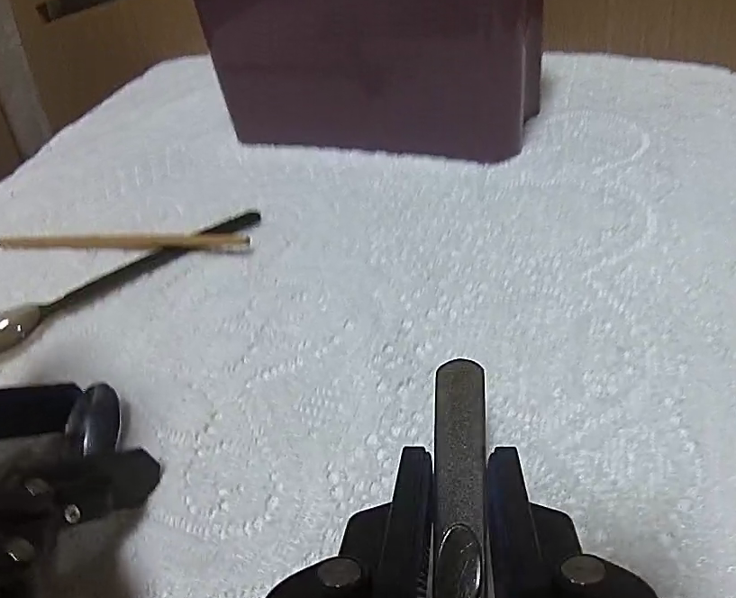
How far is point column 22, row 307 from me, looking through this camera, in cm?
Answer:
about 23.4cm
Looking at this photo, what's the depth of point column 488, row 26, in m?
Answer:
about 0.215m
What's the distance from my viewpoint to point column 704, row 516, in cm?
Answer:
about 12.0cm
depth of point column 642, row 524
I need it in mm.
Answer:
about 124mm
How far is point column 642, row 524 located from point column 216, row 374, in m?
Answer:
about 0.147m
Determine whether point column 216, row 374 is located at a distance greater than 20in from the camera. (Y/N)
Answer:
N
